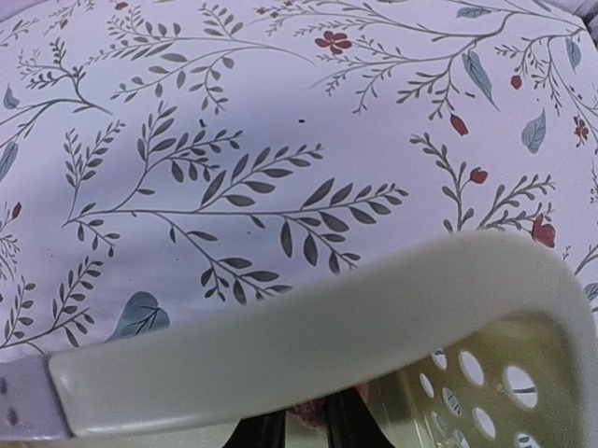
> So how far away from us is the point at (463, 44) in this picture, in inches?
Around 5.1 in
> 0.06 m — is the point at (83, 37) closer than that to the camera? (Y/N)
N
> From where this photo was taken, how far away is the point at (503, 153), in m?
Around 0.120 m
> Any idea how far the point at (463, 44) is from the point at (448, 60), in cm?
Around 1.8 cm
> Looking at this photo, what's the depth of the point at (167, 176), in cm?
Around 11.6 cm
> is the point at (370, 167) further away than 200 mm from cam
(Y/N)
N
